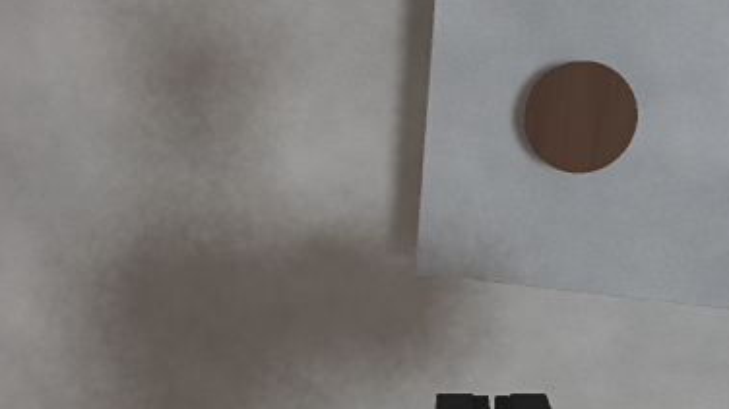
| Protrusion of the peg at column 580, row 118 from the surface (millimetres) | 10 |
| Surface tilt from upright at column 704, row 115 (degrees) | 90 |
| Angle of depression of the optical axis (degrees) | 74 |
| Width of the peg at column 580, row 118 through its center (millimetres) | 31 |
